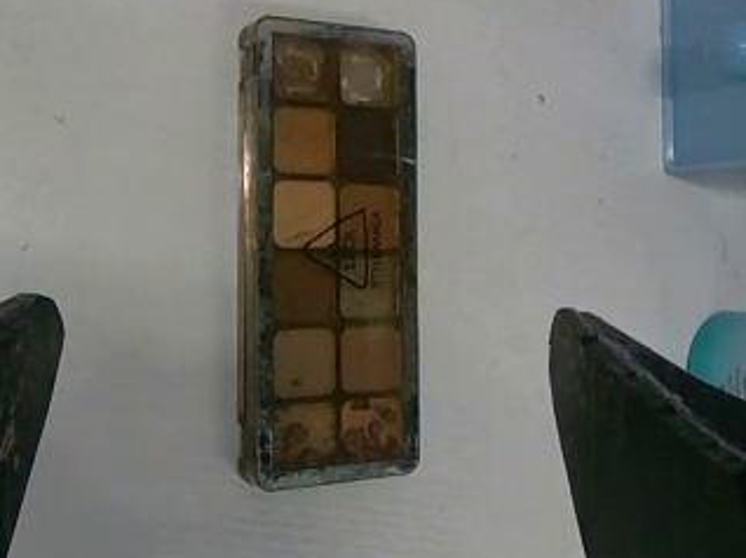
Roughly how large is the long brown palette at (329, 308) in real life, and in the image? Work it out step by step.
True size ≈ 12.9 cm
Edge pixels: (329, 24), (329, 481)
Size in pixels = 481 − 24 = 457 px
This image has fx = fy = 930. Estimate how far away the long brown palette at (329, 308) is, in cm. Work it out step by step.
Depth = focal length × true size / size in pixels = 930 × 12.9 / 457 = 26.3 cm
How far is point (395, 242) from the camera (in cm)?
27.2
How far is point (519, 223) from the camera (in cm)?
30.0
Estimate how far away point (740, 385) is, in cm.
31.1
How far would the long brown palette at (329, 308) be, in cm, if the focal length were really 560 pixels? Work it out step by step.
Depth = focal length × true size / size in pixels = 560 × 12.9 / 457 = 15.8 cm
